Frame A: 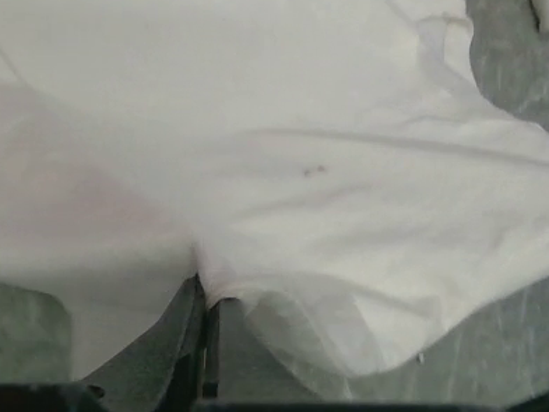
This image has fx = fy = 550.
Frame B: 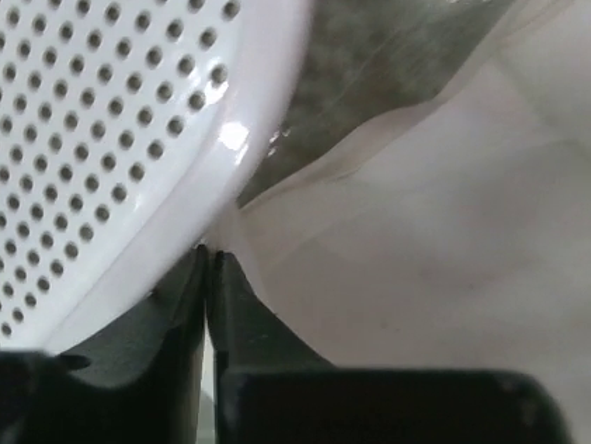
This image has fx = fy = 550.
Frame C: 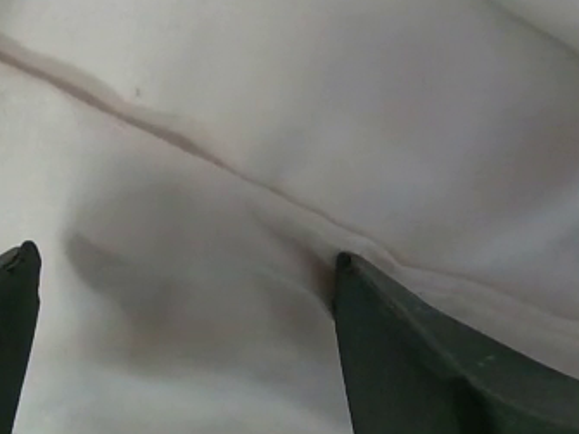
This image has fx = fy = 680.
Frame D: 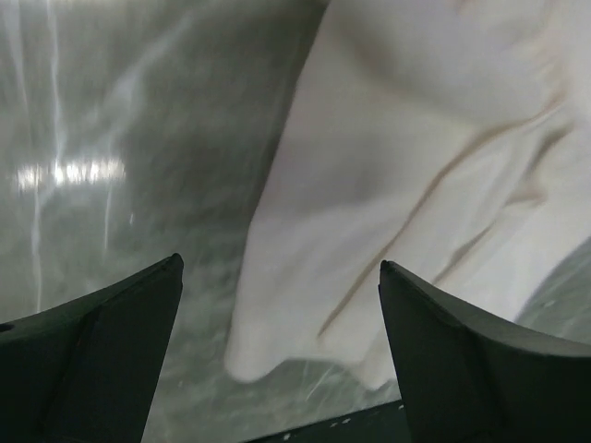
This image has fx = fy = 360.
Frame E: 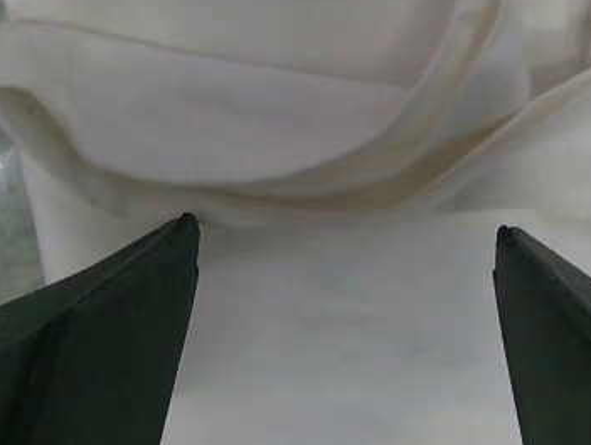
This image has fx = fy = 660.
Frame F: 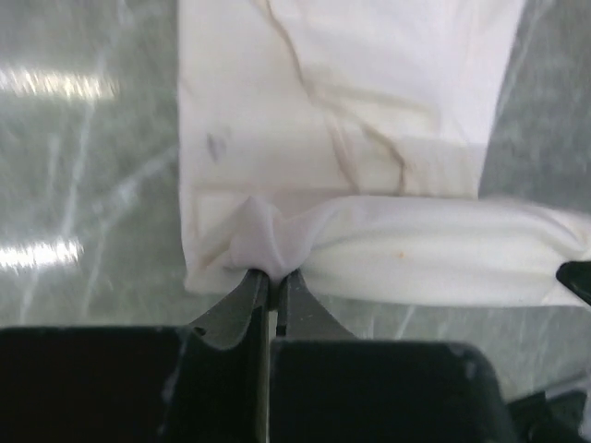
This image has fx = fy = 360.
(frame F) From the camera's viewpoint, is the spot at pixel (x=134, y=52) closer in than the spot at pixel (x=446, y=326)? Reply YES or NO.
YES
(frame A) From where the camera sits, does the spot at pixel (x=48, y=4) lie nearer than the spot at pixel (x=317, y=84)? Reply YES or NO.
YES
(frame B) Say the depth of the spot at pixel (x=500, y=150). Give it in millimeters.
165
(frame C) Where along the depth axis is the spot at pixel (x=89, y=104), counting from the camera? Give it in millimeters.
152
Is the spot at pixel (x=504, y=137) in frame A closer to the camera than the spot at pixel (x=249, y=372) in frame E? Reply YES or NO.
NO
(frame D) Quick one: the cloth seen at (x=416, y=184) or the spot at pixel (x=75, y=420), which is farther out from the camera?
cloth seen at (x=416, y=184)
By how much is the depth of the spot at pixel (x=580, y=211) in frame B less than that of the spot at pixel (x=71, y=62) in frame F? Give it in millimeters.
25
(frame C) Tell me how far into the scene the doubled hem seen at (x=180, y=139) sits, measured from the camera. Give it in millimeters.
151
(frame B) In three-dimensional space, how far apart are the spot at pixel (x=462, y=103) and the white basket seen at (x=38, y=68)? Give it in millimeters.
139
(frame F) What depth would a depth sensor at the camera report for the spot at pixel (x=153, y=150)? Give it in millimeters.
215
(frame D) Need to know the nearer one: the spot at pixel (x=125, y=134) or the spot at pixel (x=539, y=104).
spot at pixel (x=125, y=134)
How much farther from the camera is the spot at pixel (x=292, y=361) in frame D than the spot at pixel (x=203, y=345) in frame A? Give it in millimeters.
154
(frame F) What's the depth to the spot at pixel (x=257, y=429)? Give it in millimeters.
76
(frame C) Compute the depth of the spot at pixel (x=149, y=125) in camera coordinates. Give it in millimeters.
151
